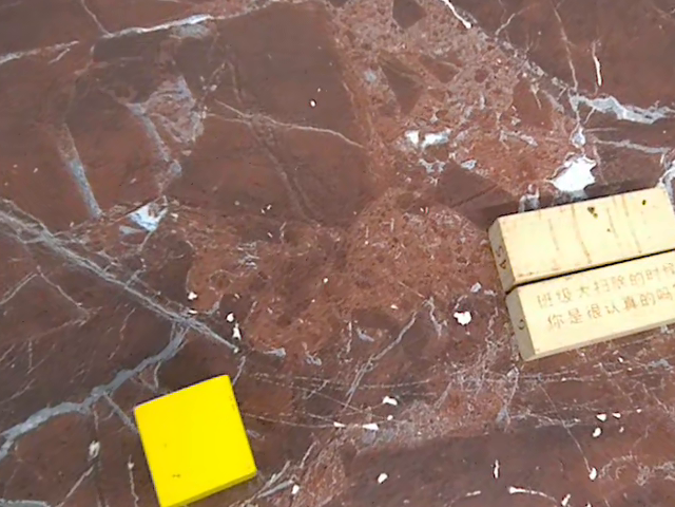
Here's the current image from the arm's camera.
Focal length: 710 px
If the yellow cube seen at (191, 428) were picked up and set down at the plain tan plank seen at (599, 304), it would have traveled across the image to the right.
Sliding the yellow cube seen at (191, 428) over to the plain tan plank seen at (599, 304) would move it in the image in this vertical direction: up.
